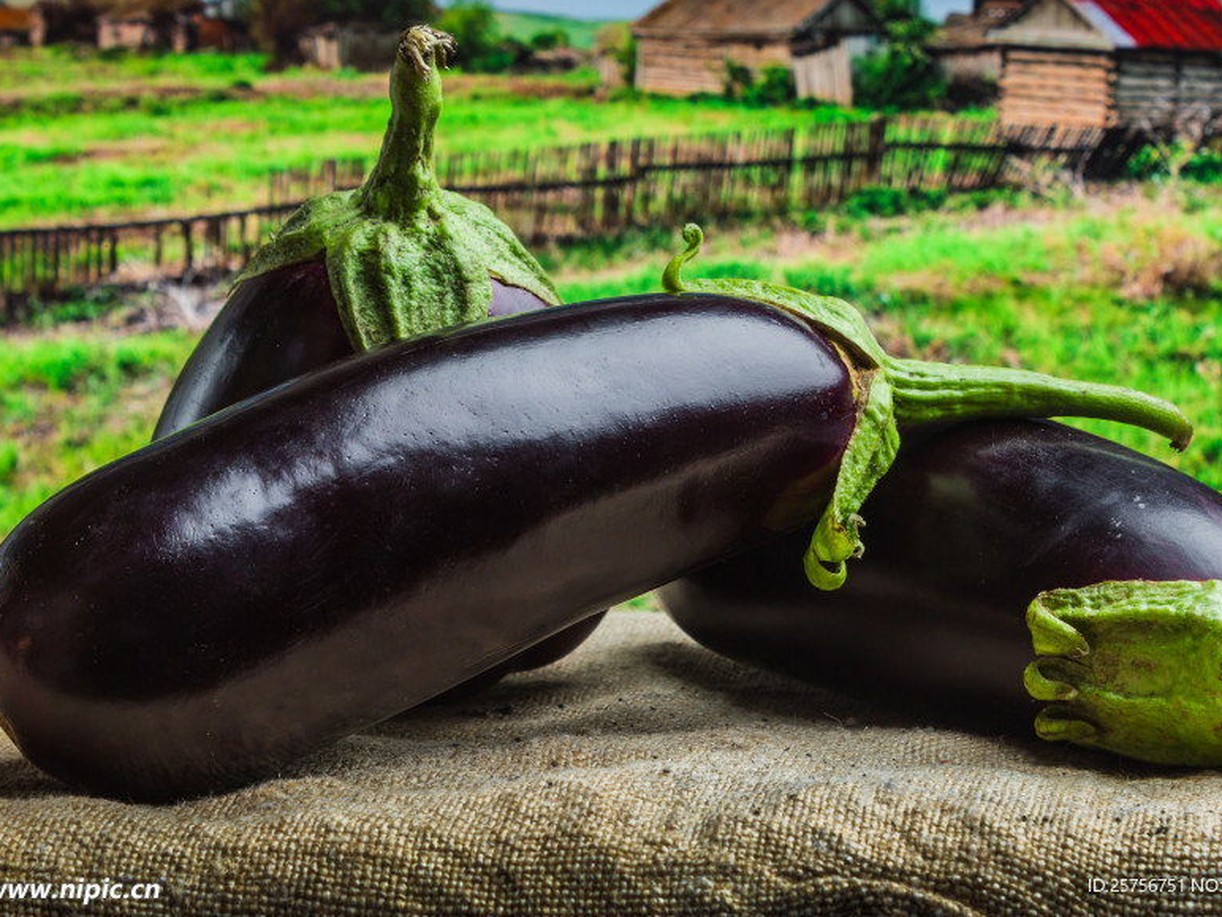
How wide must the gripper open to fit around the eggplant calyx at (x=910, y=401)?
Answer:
2.0 inches
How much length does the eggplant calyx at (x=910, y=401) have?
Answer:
4.5 inches
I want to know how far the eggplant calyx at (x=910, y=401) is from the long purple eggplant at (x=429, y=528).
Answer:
4.1 inches
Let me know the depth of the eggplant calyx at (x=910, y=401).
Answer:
17.3 inches
